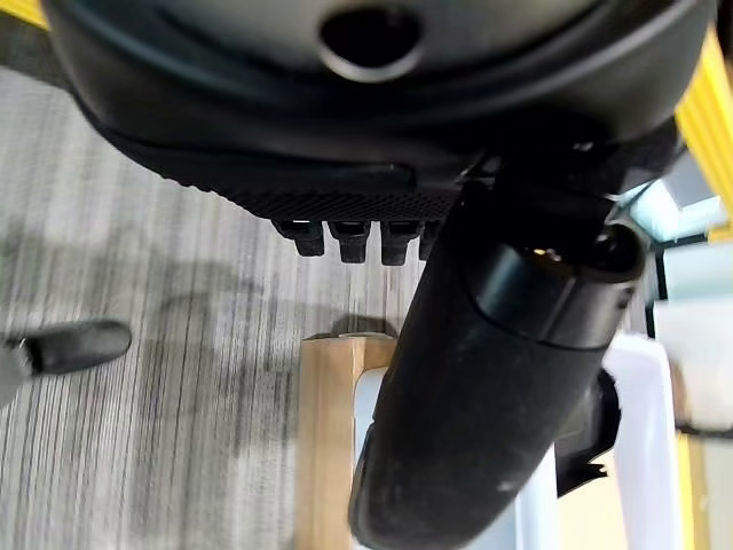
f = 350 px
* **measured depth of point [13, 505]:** 44.0 cm
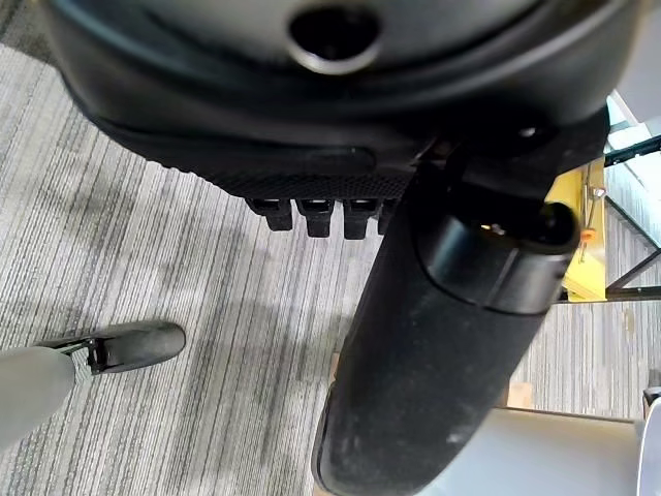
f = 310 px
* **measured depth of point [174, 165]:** 6.5 cm
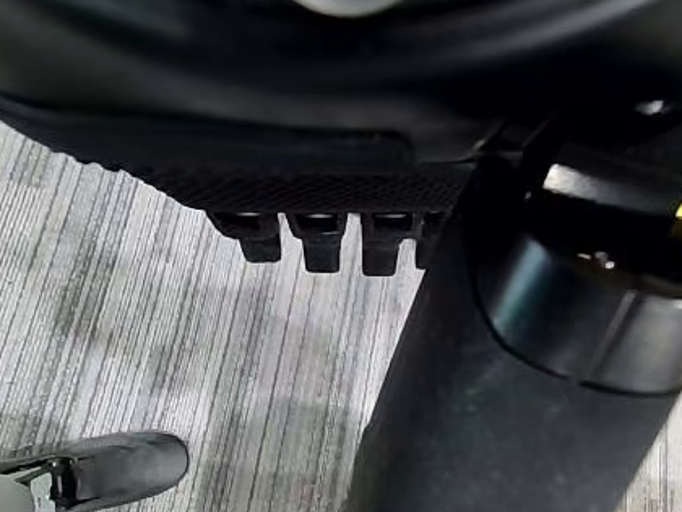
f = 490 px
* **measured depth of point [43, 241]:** 56.1 cm
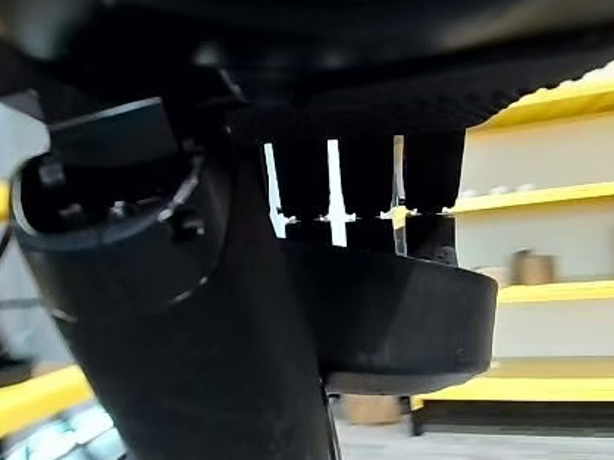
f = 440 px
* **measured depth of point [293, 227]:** 14.9 cm
